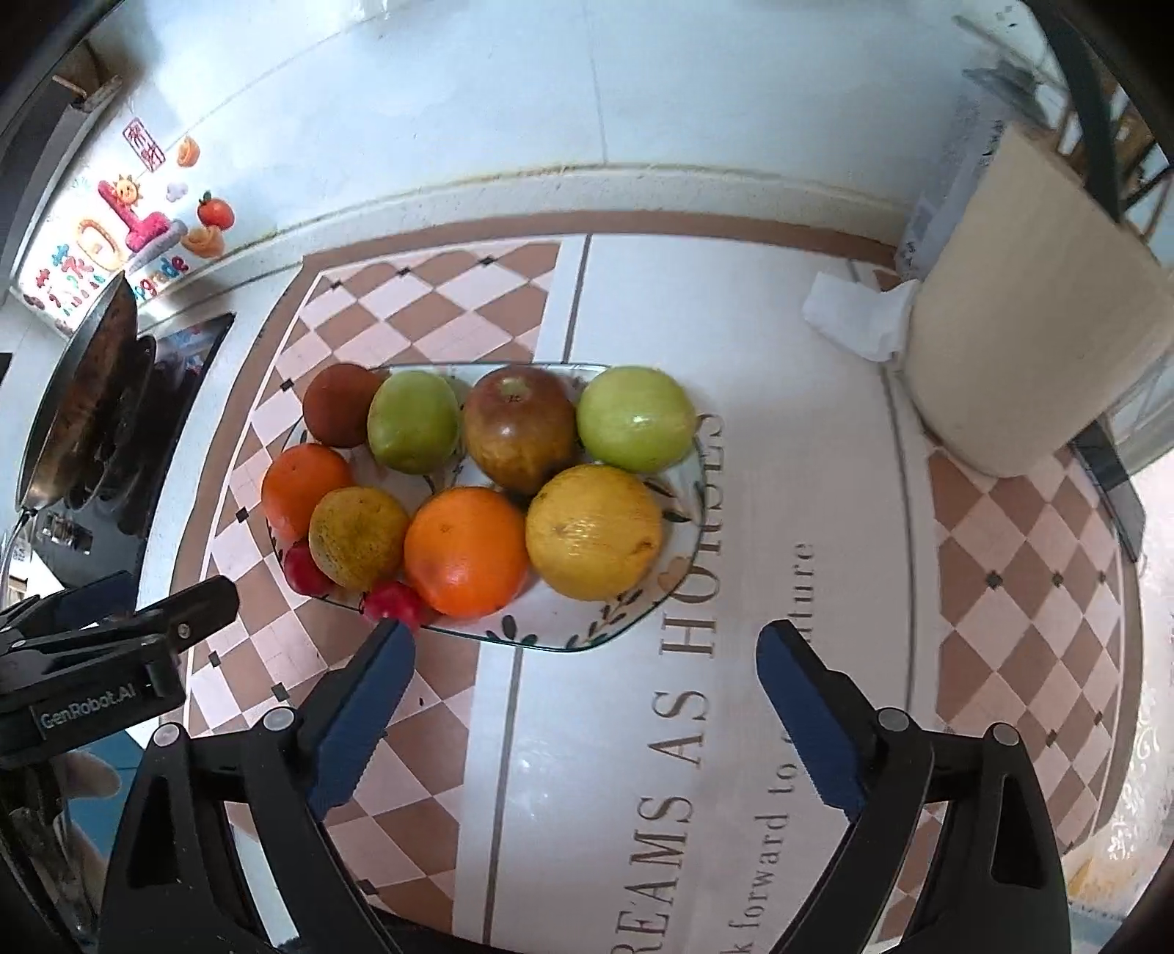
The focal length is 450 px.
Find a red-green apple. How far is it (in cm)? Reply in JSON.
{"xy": [518, 430], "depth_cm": 20.7}
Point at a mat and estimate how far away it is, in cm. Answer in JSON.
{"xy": [661, 771], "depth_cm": 20.2}
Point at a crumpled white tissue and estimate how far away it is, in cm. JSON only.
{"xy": [855, 316], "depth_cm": 26.6}
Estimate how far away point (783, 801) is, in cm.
18.5
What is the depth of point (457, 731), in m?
0.221
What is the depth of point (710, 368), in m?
0.277
